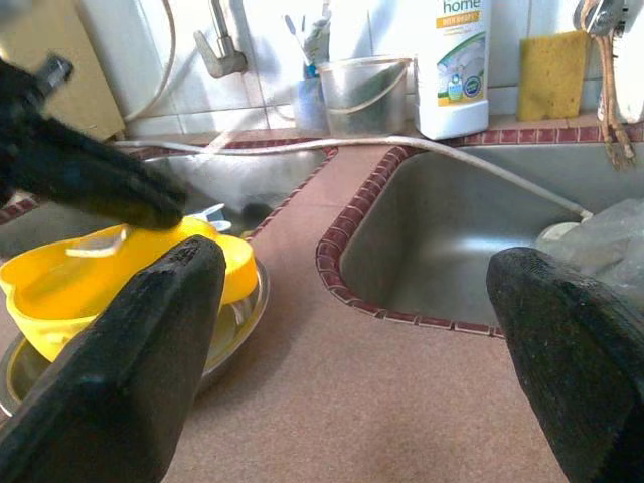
The distance from the camera to the spot at pixel (588, 208) is 0.46m.
As for the spot at pixel (565, 271) and the spot at pixel (507, 75), the farther away is the spot at pixel (507, 75).
Compared with the spot at pixel (527, 138), the spot at pixel (214, 168) is farther from the lens by 0.19m.
Checking the spot at pixel (349, 465) against the spot at pixel (570, 442), the farther from the camera turns out to be the spot at pixel (349, 465).
The 3D distance between the spot at pixel (527, 138) and the spot at pixel (570, 442) comes to 0.45m.
The segment joining the spot at pixel (588, 208) and the spot at pixel (214, 168) has a length of 0.51m.
The spot at pixel (565, 271) and the spot at pixel (349, 465) sit about 0.12m from each other.
